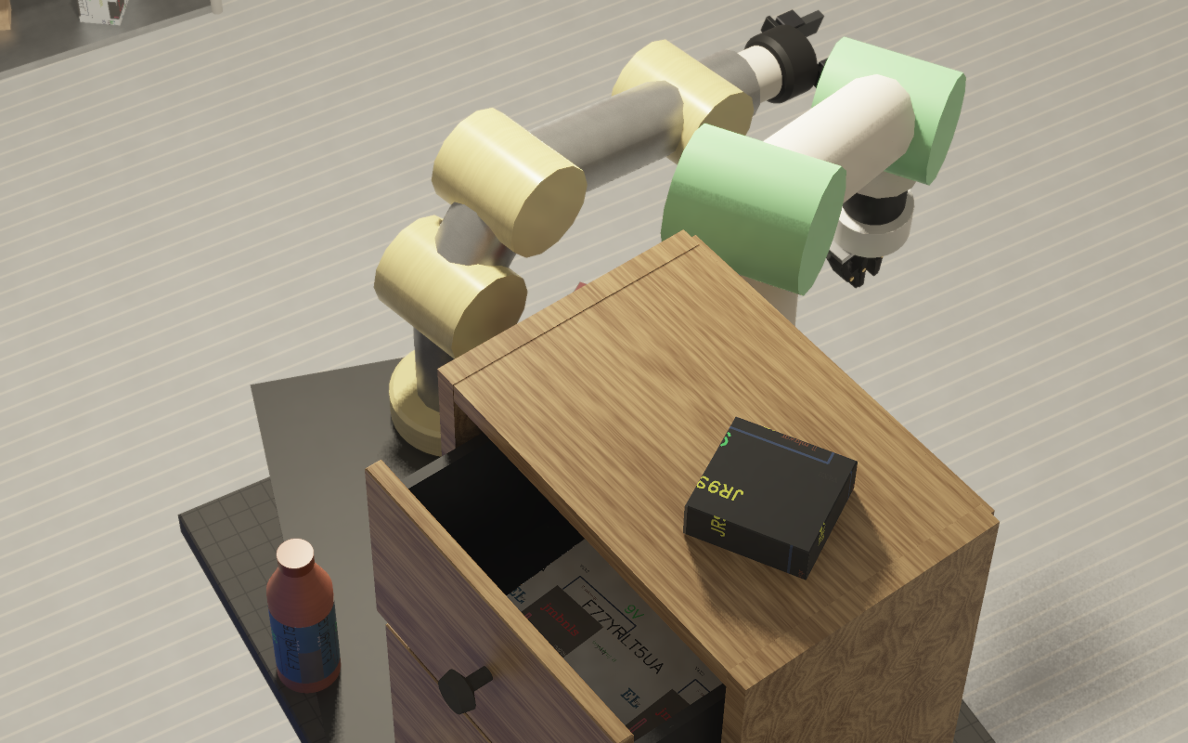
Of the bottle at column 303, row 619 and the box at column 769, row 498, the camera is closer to the box.
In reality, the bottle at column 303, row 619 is 0.05 m wide.
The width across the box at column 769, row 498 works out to 0.08 m.
